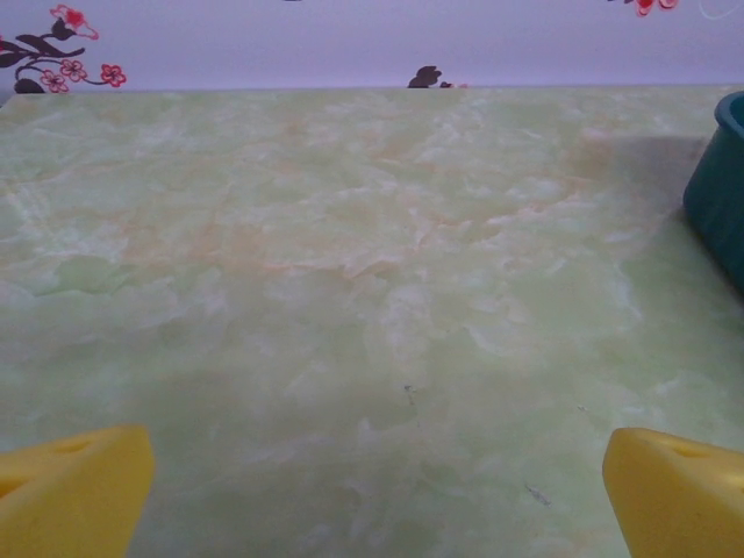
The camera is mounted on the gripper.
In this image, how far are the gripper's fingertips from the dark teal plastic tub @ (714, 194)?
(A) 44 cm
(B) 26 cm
B

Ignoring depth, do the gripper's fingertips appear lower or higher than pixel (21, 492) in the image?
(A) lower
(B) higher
B

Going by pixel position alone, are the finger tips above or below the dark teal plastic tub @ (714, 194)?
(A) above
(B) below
B

